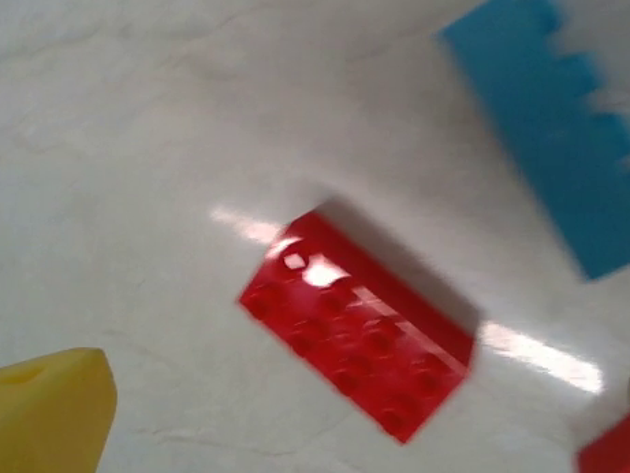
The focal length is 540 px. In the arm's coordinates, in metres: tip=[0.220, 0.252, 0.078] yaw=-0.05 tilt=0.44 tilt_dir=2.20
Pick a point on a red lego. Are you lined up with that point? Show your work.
Red lego: at (345, 313)
Where the gripper would land: (434, 264)
Offset right in the image ~ -0.022 m
Offset up in the image ~ -0.010 m
Image right, in the arm's axes = (cos(yaw), sin(yaw)) = (cos(-0.05), sin(-0.05)) = (0.999, -0.050)
Image up, in the arm's axes = (-sin(yaw), cos(yaw)) = (0.050, 0.999)
Move = offset right * image right + offset up * image up = -0.022 * (0.999, -0.050) + (-0.010) * (0.050, 0.999) = (-0.022, -0.009) m
New position = tip + move = (0.220, 0.252) + (-0.022, -0.009) = (0.198, 0.243) m
Length of the move = sqrt((-0.022)**2 + (-0.009)**2) = 0.024 m
Lined up (within 0.02 m)? 0.024 >= 0.02, so no
